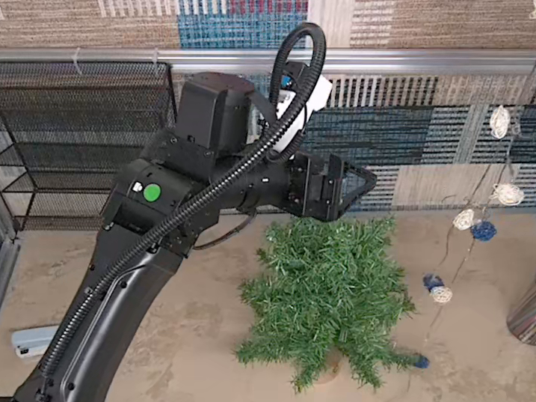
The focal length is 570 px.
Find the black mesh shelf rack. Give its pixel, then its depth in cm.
(49, 135), 110.3 cm
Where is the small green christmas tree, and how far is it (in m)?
(314, 305), 0.715 m
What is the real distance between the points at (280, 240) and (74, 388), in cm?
38.7
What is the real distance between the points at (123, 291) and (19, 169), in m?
0.807
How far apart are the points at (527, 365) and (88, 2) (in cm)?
95.3
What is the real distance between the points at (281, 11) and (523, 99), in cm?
49.2
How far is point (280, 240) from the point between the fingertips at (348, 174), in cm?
16.1
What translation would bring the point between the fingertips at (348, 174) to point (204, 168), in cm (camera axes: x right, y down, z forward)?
-15.1, 2.1, -15.1
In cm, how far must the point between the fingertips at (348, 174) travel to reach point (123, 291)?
31.0
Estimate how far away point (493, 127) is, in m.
0.681
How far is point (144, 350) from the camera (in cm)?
102.8
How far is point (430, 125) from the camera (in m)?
1.113
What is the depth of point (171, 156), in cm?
51.7
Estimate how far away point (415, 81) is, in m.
1.043
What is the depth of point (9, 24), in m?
0.924
